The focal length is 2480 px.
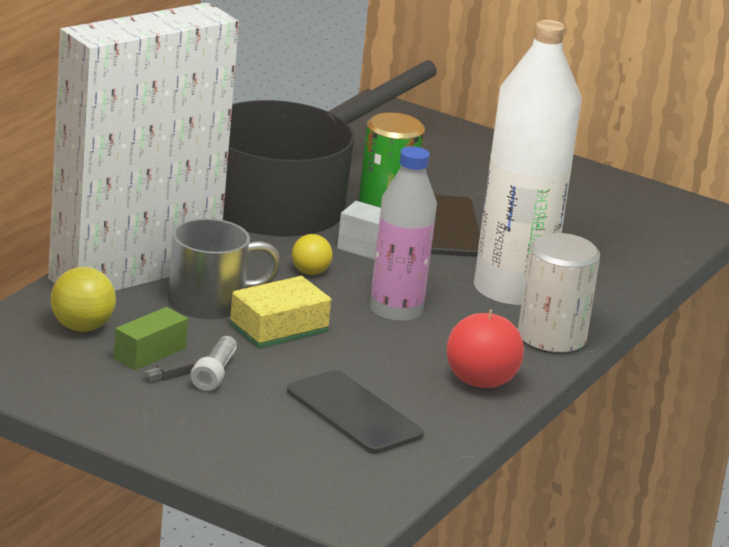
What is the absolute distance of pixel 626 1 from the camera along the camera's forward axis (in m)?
2.987

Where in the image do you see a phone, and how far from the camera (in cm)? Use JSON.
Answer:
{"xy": [455, 227], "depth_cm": 285.9}

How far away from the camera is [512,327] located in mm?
2527

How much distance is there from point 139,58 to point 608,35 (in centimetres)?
71.2

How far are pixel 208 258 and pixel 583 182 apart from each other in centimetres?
62.2

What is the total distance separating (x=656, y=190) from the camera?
3.027m

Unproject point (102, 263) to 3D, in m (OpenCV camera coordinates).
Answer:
(-0.277, -0.011, 2.626)

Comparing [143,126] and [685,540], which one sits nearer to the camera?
[143,126]

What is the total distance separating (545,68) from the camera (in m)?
2.615

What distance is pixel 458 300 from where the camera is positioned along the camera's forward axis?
271.5 centimetres

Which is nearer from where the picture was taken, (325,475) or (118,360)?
(325,475)

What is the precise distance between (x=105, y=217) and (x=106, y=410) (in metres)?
0.258

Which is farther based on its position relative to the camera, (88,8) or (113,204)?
(88,8)

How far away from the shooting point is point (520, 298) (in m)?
2.716

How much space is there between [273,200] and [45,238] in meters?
0.493

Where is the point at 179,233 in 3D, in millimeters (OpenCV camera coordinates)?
(-196, -43, 2637)

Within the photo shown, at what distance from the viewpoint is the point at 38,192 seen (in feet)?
10.263

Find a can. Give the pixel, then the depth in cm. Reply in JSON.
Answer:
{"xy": [558, 293], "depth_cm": 259.1}

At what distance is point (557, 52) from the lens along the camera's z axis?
2619 millimetres
